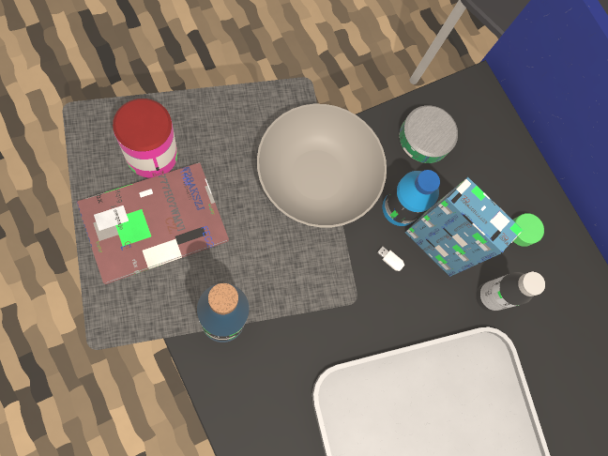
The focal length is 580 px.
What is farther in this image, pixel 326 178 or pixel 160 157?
pixel 326 178

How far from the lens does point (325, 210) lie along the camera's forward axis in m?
0.852

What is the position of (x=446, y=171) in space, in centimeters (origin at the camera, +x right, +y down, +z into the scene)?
(22.2, -8.9, 90.7)

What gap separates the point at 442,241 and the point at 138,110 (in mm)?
442

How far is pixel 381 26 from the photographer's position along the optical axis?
199.1 cm

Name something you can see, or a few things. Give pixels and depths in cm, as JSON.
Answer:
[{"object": "can", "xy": [428, 134], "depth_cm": 88.0}, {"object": "box", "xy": [463, 229], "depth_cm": 73.1}, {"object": "bottle", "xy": [509, 291], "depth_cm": 76.8}]

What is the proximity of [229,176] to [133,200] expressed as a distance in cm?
14.1

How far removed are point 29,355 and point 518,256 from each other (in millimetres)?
1313

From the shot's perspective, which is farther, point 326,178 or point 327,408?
point 326,178

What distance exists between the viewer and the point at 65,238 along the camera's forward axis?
1666 millimetres

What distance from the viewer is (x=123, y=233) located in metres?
0.802

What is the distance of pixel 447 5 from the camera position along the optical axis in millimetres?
2050

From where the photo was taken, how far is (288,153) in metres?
0.870

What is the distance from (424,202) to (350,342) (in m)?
0.223

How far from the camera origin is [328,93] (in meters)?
1.899

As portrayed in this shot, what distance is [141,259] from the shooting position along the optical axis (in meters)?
0.796

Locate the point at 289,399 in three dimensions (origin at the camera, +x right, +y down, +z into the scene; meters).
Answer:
(-0.020, 0.234, 0.788)
